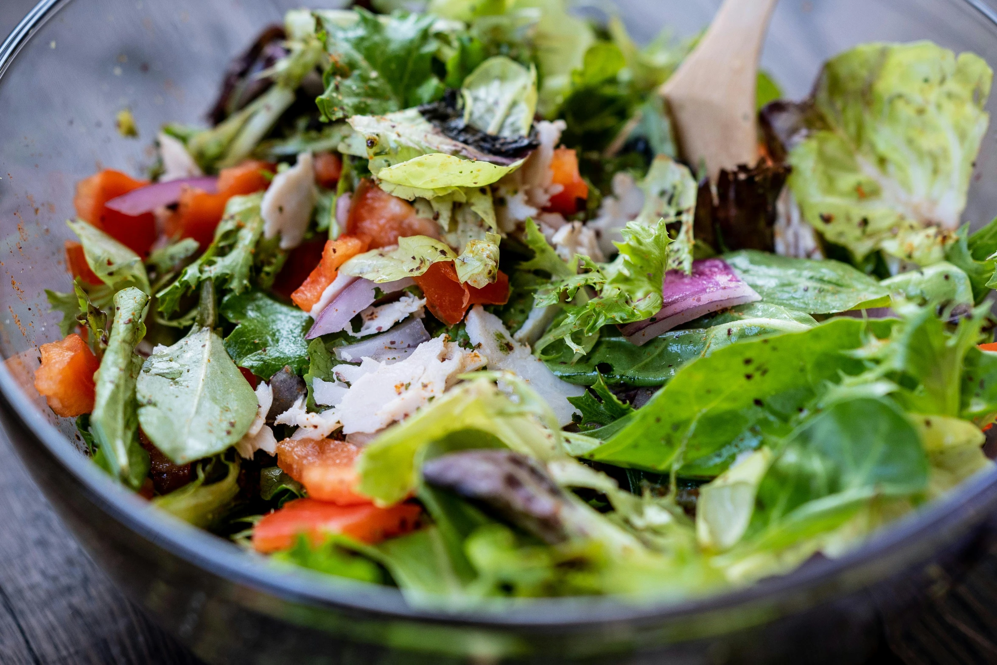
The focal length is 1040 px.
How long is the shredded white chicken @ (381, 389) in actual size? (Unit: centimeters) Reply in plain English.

I'd put the shredded white chicken @ (381, 389) at 4.4 cm.

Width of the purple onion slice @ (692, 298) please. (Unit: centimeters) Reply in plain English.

Maybe 1.2 cm.

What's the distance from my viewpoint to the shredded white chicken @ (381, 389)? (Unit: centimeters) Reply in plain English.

I'd estimate 21.8 cm.

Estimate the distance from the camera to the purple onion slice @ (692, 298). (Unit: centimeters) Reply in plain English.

Maybe 23.8 cm.

